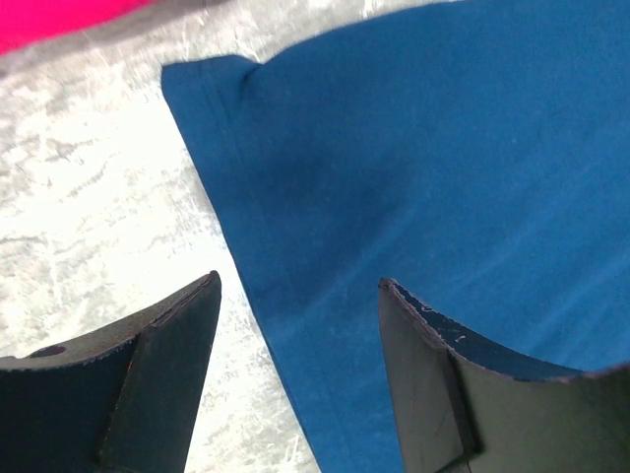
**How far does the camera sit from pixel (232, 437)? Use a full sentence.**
The depth of pixel (232, 437) is 27.2 centimetres.

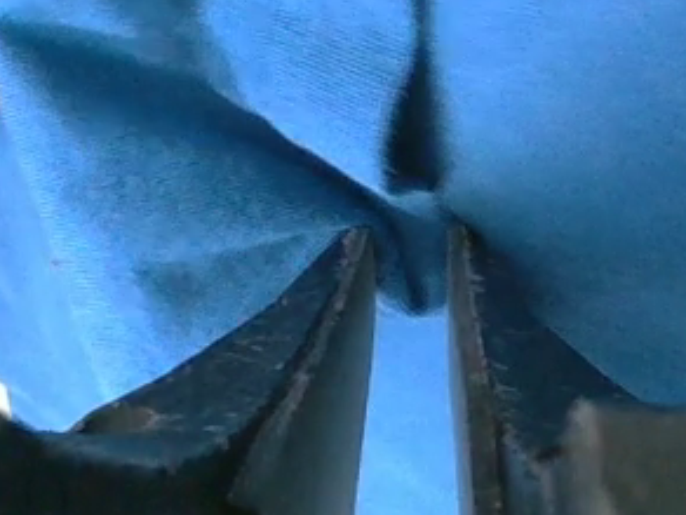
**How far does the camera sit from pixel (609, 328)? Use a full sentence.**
The depth of pixel (609, 328) is 14.2 centimetres.

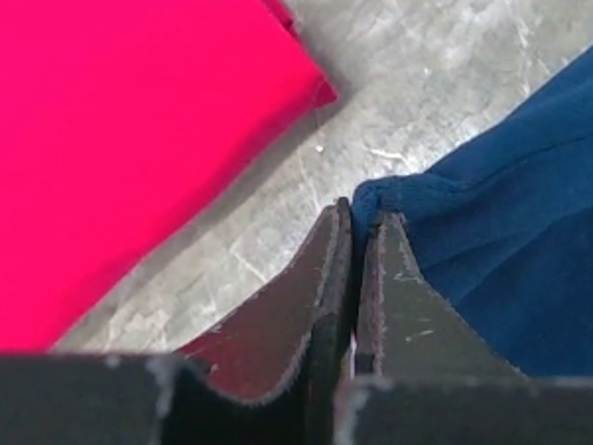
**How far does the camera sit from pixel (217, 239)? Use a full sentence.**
The depth of pixel (217, 239) is 29.3 centimetres.

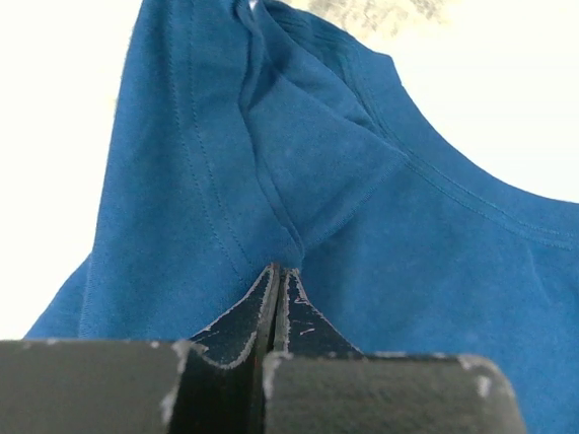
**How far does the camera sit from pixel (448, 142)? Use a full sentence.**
The depth of pixel (448, 142) is 20.8 centimetres.

